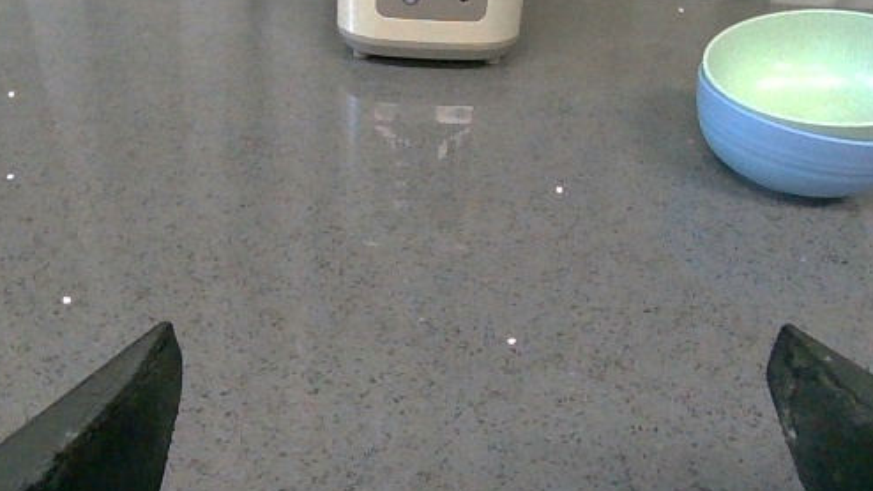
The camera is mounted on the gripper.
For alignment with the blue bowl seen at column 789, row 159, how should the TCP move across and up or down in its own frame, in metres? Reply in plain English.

You'd move 0.201 m right and 0.101 m down.

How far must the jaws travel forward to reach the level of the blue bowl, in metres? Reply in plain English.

Looks like 0.262 m.

